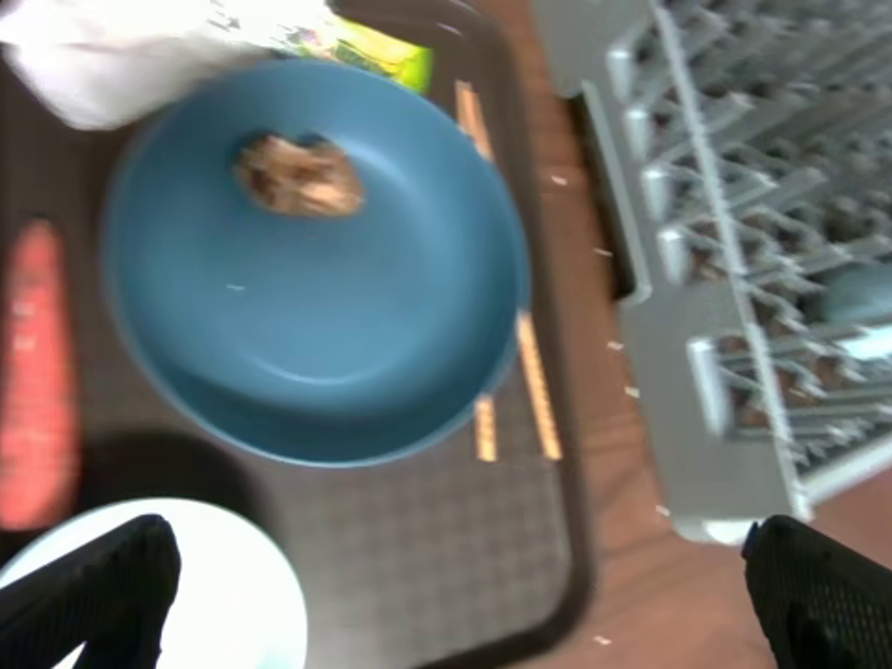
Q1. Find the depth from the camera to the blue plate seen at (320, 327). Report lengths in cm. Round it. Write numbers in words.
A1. Thirty-three centimetres

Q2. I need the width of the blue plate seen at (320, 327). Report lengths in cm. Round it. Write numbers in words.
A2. Twenty centimetres

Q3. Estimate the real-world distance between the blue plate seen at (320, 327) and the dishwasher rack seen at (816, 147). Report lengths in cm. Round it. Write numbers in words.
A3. Forty-five centimetres

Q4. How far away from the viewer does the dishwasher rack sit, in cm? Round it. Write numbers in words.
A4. Fifty-two centimetres

